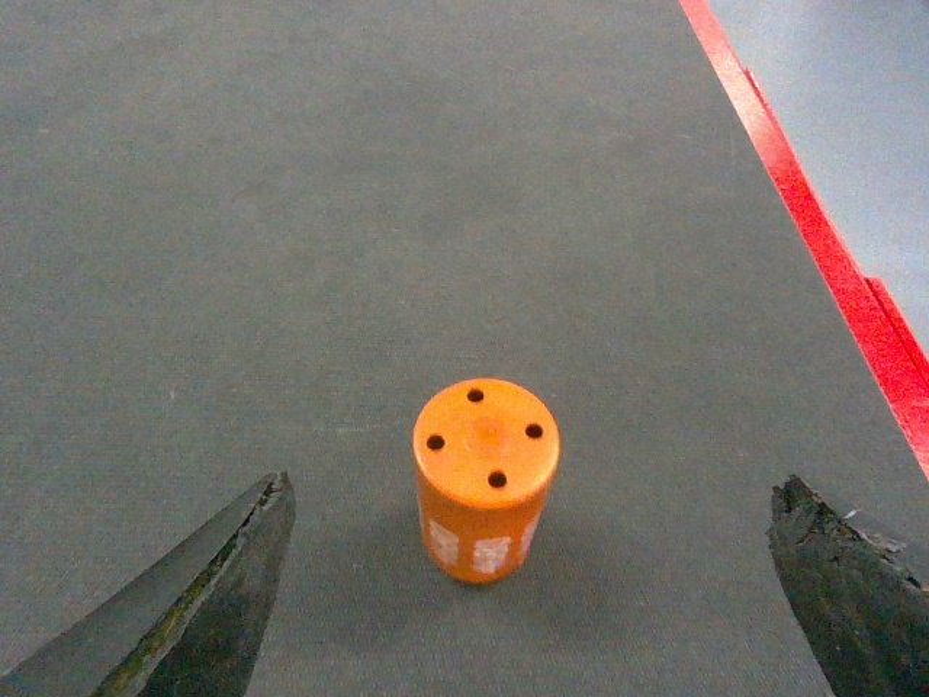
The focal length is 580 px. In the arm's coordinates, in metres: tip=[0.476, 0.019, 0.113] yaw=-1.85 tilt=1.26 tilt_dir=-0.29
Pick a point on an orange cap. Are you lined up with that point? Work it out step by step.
Orange cap: at (486, 481)
Going straight down, the gripper lands at: (485, 687)
Offset right in the picture ≈ -0.003 m
Offset up in the picture ≈ 0.037 m
Picture right, in the arm's axes = (cos(yaw), sin(yaw)) = (cos(-1.85), sin(-1.85)) = (-0.276, -0.961)
Picture up, in the arm's axes = (-sin(yaw), cos(yaw)) = (0.961, -0.276)
Move = offset right * picture right + offset up * picture up = -0.003 * (-0.276, -0.961) + 0.037 * (0.961, -0.276) = (0.036, -0.007) m
New position = tip + move = (0.476, 0.019) + (0.036, -0.007) = (0.512, 0.012) m
Distance to move = sqrt(0.036^2 + (-0.007)^2) = 0.037 m
Lined up (within 0.02 m)? 0.037 >= 0.02, so no
